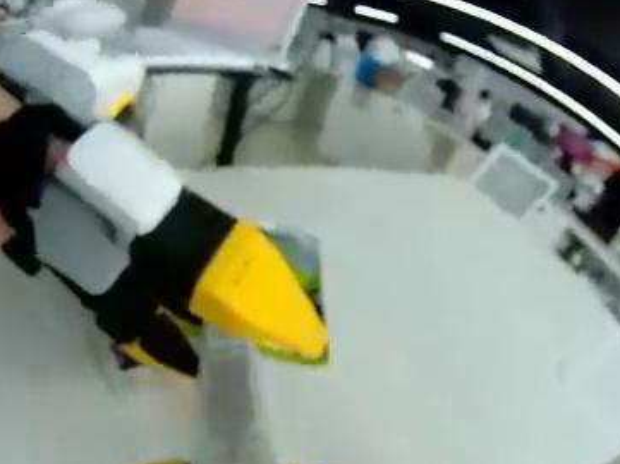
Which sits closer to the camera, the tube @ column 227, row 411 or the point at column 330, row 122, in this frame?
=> the tube @ column 227, row 411
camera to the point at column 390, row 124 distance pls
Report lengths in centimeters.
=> The point at column 390, row 124 sits about 246.9 cm away.
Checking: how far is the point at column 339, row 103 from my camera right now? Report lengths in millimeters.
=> 2644 mm.
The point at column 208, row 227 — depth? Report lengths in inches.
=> Around 4.3 in.
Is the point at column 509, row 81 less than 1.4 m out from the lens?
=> no
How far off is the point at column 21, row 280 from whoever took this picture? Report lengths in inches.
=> It's about 7.4 in away.
